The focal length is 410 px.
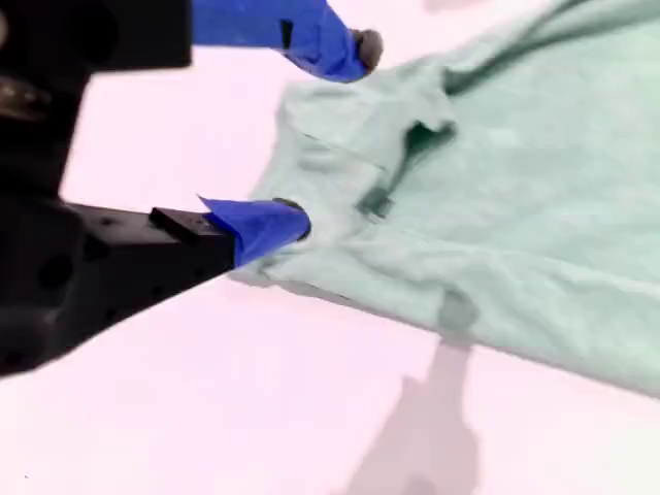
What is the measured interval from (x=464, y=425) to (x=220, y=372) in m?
0.136

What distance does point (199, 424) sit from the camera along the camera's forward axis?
0.725 feet

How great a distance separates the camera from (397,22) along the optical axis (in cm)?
20.5

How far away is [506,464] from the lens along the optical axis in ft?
0.417

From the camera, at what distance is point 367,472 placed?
0.154 m

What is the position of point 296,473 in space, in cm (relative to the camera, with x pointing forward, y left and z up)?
(17.3, 1.6, -9.5)

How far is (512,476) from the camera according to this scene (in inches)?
4.94

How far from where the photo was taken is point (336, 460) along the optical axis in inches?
6.47

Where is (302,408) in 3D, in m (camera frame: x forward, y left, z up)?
(0.182, 0.014, -0.070)

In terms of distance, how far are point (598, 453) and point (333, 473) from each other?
3.74 inches

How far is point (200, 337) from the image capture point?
240 millimetres

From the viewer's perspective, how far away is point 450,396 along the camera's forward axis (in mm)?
144

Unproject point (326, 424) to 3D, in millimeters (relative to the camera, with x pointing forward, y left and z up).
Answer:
(172, 3, -73)

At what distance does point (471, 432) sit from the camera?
13.6cm
